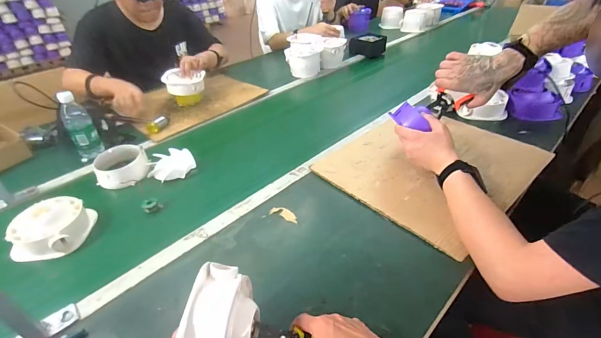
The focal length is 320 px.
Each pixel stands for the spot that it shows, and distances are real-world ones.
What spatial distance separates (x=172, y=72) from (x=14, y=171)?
1.801 feet

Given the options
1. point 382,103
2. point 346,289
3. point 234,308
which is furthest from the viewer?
point 382,103

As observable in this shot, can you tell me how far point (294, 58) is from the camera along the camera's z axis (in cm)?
127.7

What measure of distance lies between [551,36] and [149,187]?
36.97 inches

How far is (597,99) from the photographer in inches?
56.41

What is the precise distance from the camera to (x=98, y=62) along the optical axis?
1.285m

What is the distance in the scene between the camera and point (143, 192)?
2.438 ft

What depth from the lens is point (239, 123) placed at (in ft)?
3.275

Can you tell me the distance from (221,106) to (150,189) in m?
0.462

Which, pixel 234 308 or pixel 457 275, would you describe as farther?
pixel 457 275

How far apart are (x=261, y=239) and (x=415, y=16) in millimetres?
1602

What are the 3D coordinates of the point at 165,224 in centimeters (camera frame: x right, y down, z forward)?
(-30.0, 12.3, 70.3)

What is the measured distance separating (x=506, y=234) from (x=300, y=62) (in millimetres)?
984

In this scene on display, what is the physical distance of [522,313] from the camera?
0.827 m

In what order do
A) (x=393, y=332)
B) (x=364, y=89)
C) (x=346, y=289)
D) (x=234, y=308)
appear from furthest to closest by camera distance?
(x=364, y=89)
(x=346, y=289)
(x=393, y=332)
(x=234, y=308)

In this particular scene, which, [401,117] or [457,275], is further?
[401,117]

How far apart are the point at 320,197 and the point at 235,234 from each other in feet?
0.651

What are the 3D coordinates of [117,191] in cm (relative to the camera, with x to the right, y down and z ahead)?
(-48.8, 6.0, 84.5)

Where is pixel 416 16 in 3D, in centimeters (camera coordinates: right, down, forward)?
(61.9, -81.7, 169.3)

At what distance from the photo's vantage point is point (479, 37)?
2069 millimetres

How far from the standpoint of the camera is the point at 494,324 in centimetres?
88.6

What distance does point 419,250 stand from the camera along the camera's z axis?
1.874 ft

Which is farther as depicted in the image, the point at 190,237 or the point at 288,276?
the point at 190,237
